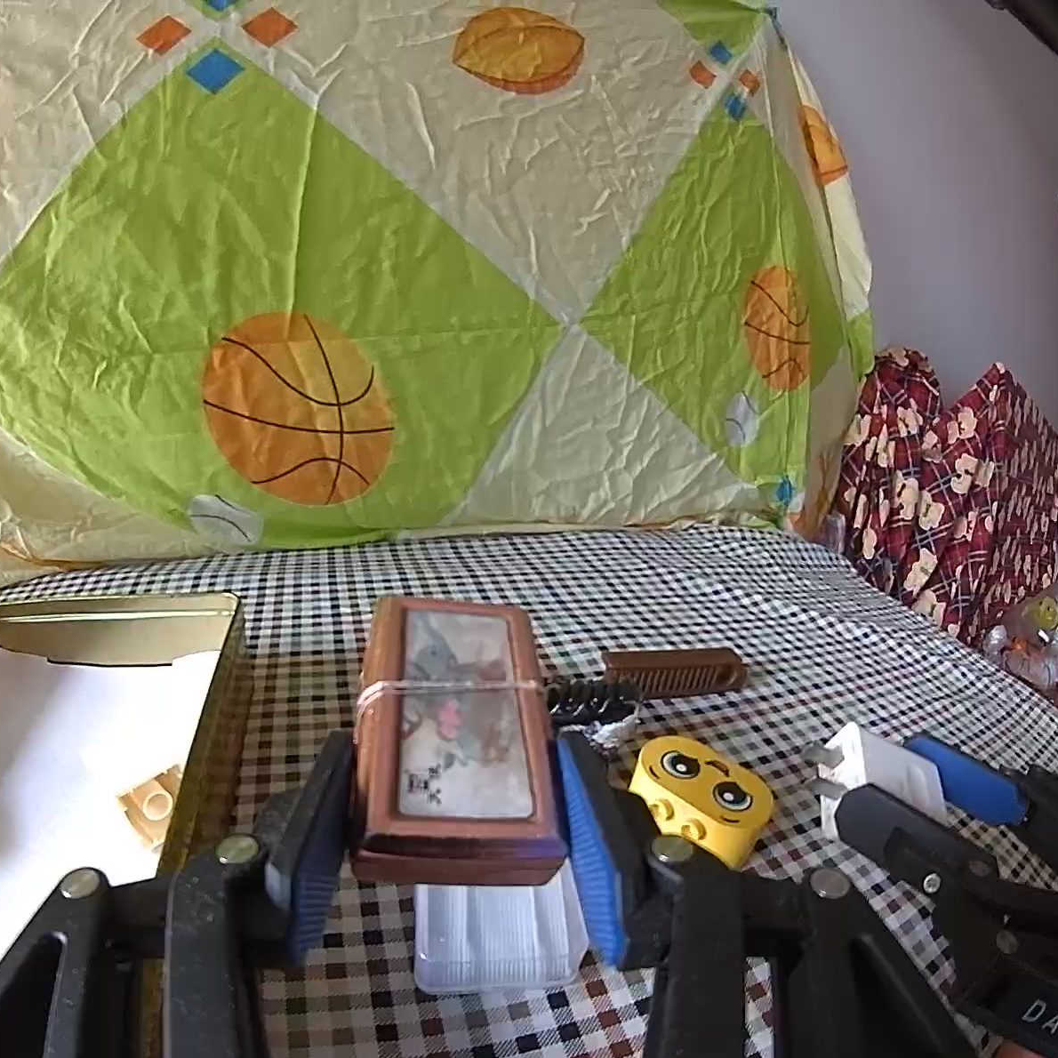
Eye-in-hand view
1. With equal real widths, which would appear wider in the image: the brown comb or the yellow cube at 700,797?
the yellow cube
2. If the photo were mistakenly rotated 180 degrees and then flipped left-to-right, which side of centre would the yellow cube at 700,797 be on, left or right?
right
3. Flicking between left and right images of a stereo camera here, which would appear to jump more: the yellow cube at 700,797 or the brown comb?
the yellow cube
